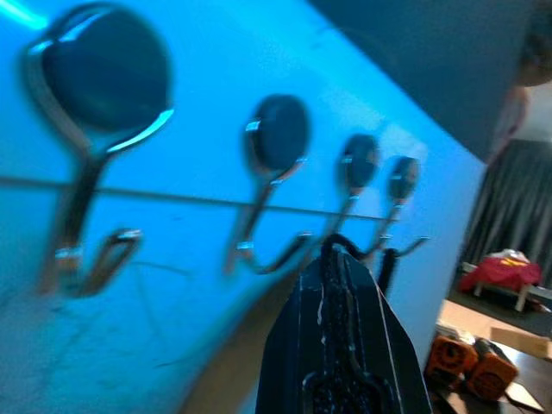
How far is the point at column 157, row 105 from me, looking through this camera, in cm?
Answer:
6.5 cm
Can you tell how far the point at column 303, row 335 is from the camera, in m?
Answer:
0.074 m
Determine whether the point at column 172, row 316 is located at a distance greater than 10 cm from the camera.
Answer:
no
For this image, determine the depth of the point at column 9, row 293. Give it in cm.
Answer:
5.9 cm
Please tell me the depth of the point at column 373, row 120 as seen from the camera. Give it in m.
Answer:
0.129 m
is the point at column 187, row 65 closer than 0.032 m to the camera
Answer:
no
